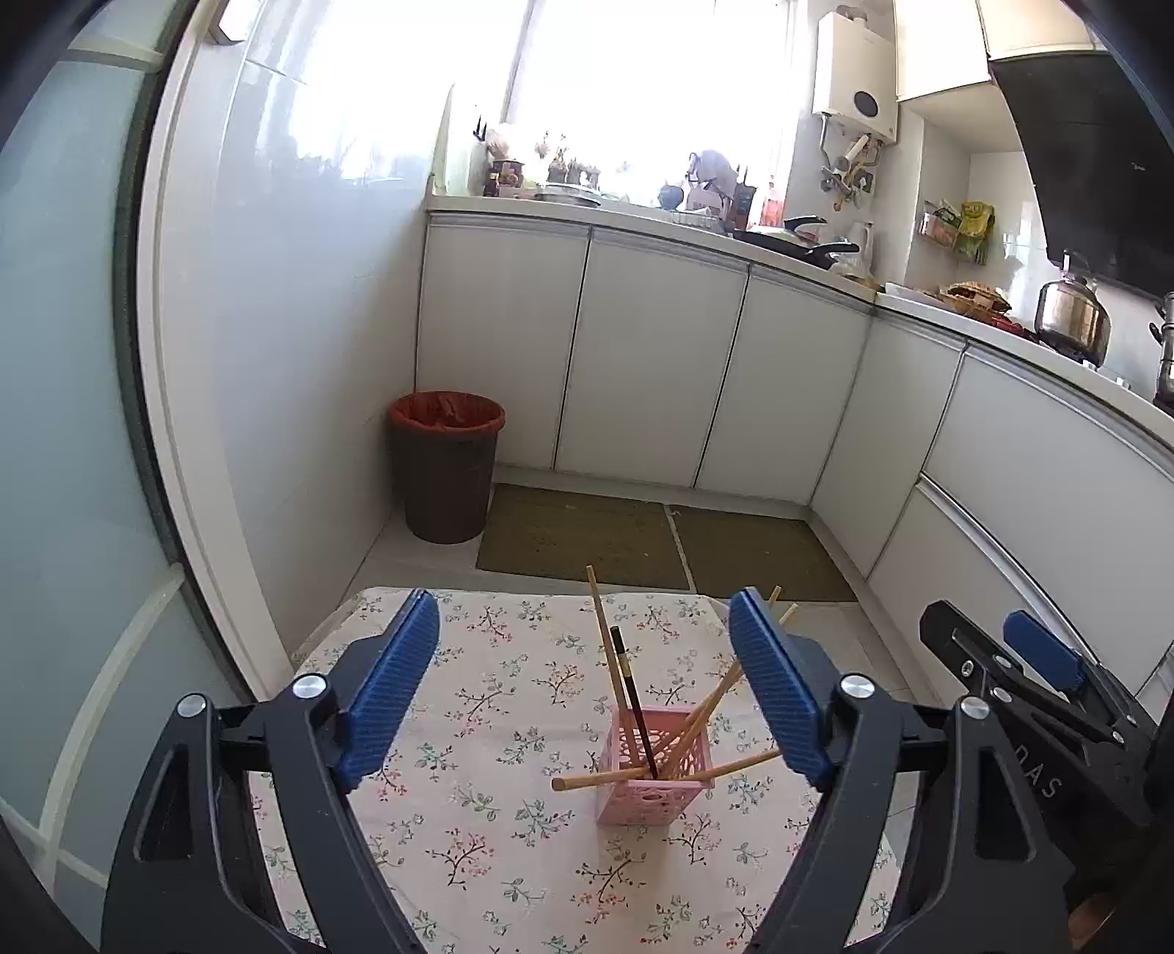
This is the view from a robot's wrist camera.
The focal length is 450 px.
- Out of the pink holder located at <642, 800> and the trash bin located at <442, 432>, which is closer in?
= pink holder
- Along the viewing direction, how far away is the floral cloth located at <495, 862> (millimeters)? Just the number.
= 263
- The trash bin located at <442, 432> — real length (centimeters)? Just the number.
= 37.1
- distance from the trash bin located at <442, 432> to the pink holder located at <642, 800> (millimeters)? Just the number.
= 752
